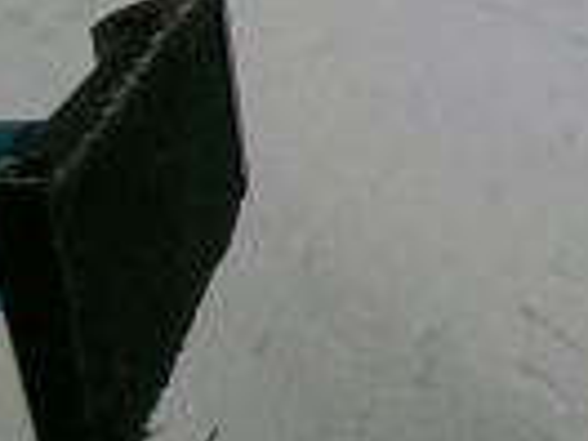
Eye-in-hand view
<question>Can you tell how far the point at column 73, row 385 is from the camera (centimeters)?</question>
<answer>~8.2 cm</answer>
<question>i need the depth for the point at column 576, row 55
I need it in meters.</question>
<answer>~0.208 m</answer>
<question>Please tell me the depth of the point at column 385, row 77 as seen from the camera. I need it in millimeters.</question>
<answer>~209 mm</answer>
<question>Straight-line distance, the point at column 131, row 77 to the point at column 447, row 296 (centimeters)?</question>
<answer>~10.2 cm</answer>
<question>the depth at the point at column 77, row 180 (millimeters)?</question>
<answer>~80 mm</answer>
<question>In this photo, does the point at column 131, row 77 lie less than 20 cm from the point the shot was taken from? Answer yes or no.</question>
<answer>yes</answer>
